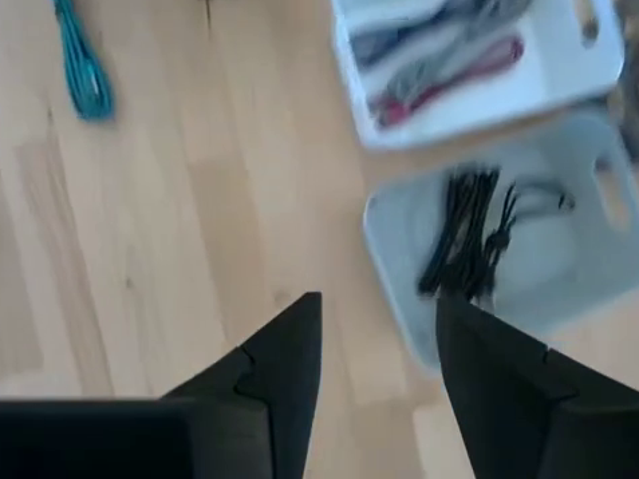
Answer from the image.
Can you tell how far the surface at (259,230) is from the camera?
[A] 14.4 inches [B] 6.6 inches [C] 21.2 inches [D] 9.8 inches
A
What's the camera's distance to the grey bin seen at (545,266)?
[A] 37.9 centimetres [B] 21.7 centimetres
A
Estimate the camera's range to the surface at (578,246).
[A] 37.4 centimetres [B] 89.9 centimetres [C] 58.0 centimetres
A
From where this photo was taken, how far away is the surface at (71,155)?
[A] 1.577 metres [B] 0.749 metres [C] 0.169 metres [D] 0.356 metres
D
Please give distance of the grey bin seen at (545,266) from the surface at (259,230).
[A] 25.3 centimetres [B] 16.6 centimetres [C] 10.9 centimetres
A
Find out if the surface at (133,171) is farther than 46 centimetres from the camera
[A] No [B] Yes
A
